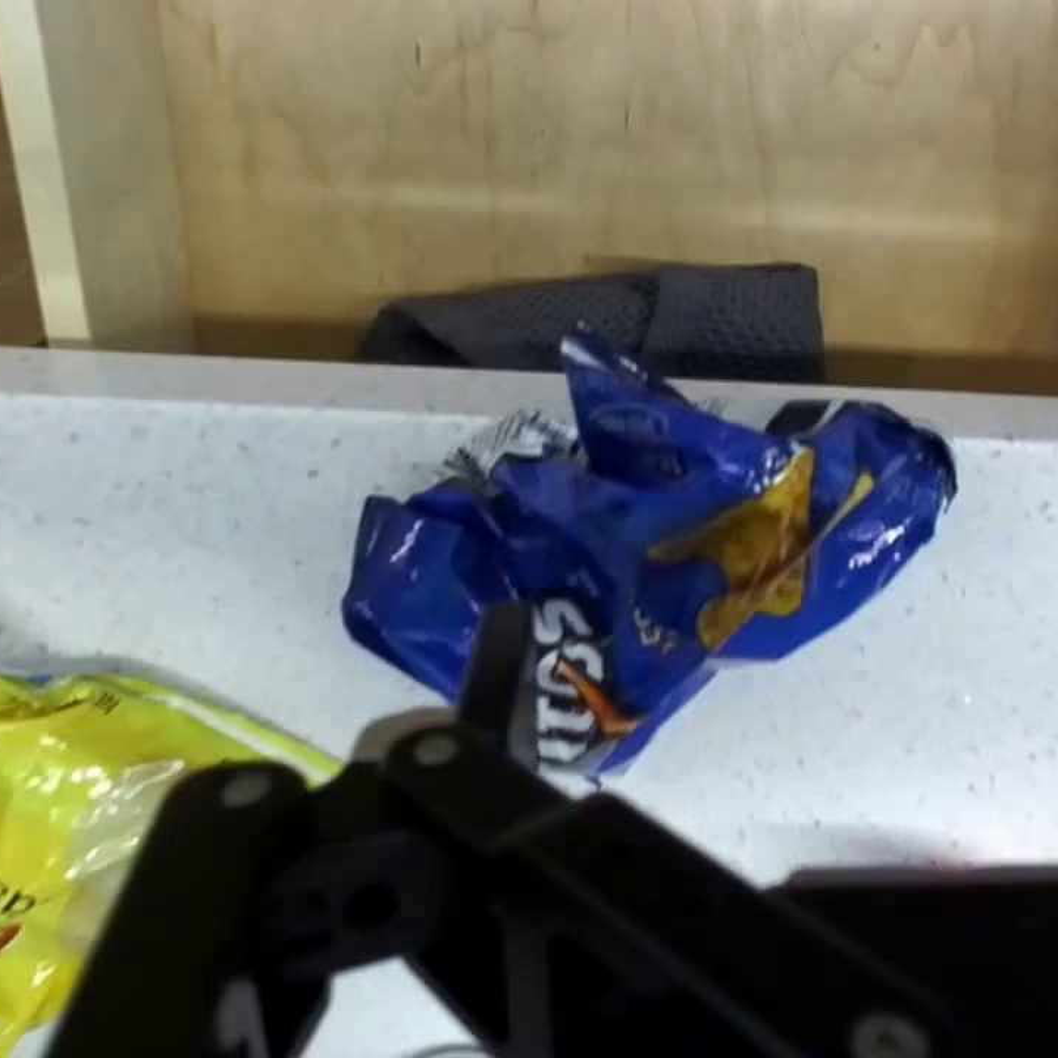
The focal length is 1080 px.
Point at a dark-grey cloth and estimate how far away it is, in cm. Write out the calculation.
Pixel: (707, 321)
Opposite edges: (382, 309), (820, 323)
Apparent size = sqrt((820 - 382)**2 + (323 - 309)**2) = 438 px
Actual size ~ 15.9 cm
Distance from the camera = focal length * actual size / apparent size = 1080 * 15.9 / 438 = 39.2 cm
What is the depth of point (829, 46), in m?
0.371
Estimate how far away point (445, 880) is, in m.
0.114
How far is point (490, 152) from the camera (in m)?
0.387
